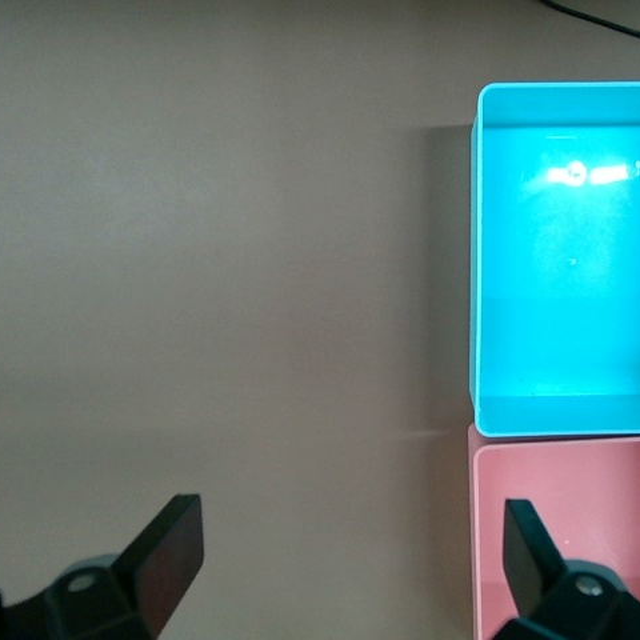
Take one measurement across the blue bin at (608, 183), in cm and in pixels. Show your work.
True size ≈ 31.9 cm
Opposite edges: (611, 83), (611, 434)
Size in pixels = 434 - 83 = 351 px
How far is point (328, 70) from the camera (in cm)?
53.9
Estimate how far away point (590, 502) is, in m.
0.598
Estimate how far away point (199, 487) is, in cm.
59.5
